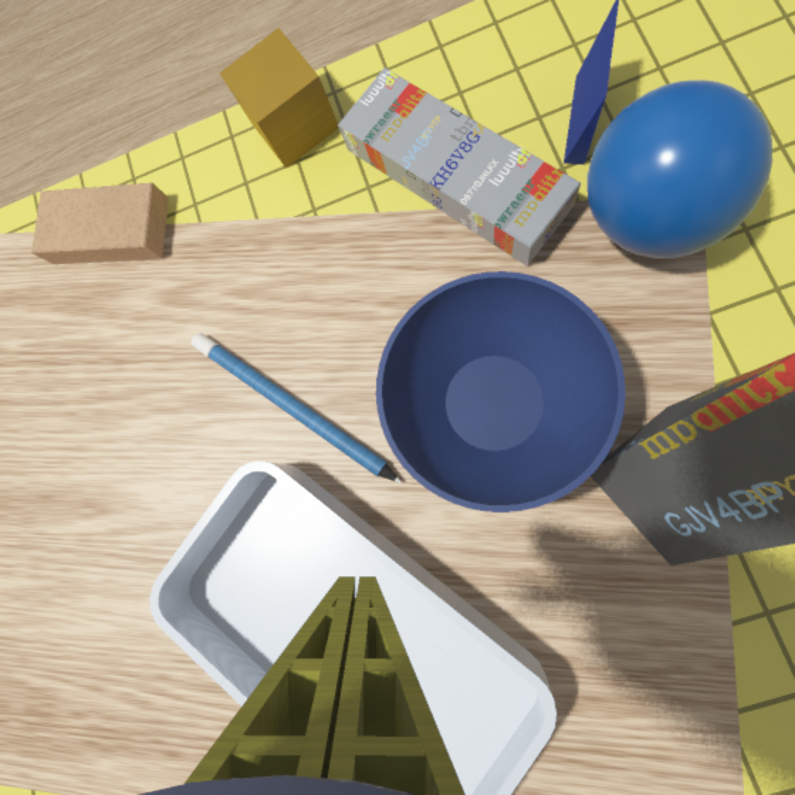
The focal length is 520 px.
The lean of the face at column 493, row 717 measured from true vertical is 90°.
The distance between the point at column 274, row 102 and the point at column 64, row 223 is 0.140 meters.
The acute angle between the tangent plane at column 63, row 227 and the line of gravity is 90°.
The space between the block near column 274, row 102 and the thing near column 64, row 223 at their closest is 0.065 meters.
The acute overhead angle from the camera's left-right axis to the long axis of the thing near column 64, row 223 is 1°.
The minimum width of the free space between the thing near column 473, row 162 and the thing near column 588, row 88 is 0.017 meters.
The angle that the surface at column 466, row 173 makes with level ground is 0°.
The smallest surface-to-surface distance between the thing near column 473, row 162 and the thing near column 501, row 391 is 0.029 meters.
